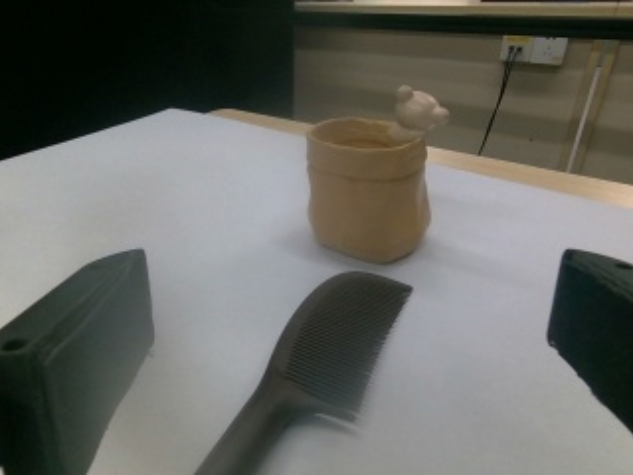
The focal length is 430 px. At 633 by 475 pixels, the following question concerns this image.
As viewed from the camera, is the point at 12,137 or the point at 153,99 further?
the point at 153,99

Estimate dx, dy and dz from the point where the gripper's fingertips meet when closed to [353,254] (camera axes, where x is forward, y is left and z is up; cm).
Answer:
(17.4, -1.7, -0.5)

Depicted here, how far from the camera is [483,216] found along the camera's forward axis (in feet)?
1.10

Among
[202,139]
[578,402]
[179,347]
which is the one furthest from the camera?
[202,139]

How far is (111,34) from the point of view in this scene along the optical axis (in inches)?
50.64

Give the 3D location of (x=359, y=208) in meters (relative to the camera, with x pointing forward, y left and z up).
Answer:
(0.268, -0.026, 0.018)

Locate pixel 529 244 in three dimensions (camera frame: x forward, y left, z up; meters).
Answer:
(0.299, -0.147, -0.005)

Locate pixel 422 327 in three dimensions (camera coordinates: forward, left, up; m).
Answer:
(0.234, -0.057, -0.049)

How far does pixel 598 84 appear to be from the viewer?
1231 mm

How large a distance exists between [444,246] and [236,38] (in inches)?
51.93

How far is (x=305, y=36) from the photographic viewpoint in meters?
1.67

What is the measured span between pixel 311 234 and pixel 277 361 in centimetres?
12.9

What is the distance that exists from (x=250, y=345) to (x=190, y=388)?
0.04 metres

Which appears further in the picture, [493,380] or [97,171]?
[97,171]

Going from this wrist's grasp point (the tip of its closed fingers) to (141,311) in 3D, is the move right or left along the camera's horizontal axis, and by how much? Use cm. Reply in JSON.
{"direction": "left", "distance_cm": 4.2}

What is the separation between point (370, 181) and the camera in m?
0.26

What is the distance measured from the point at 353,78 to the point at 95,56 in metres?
0.88

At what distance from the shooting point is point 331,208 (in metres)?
0.28

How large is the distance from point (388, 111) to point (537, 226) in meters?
1.38

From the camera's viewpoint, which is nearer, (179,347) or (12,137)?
(179,347)

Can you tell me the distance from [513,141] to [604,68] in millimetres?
312

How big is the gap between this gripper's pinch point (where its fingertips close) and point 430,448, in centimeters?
10.8

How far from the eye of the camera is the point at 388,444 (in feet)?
0.58

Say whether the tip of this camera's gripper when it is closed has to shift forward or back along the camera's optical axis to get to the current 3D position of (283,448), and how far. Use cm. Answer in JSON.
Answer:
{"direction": "forward", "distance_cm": 6.4}

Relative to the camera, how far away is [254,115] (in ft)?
2.19

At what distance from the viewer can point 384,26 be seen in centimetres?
120.4

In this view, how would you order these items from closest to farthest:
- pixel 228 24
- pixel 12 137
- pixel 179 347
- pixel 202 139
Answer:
pixel 179 347
pixel 202 139
pixel 12 137
pixel 228 24
